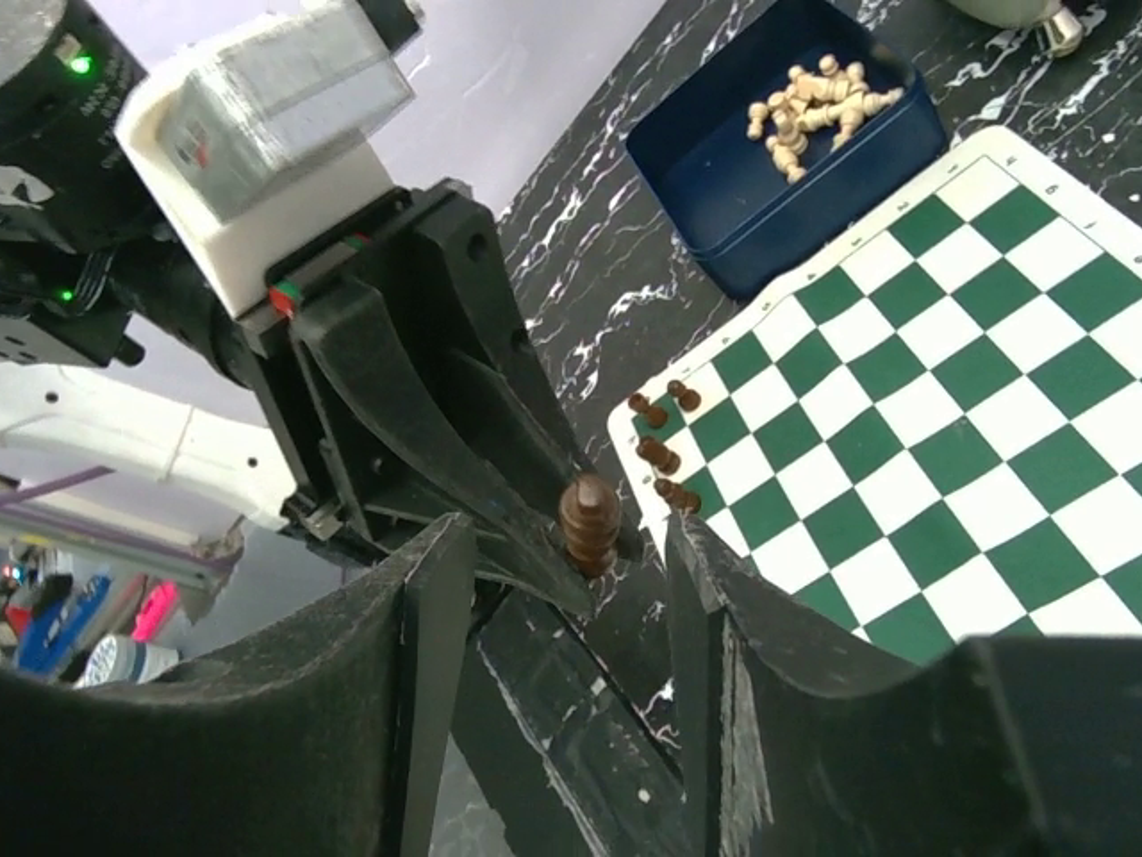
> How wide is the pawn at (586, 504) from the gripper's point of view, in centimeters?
1.7 cm
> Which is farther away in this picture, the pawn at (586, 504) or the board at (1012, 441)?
the board
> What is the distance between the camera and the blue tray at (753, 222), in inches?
20.3 in
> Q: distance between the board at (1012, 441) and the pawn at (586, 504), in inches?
11.8 in
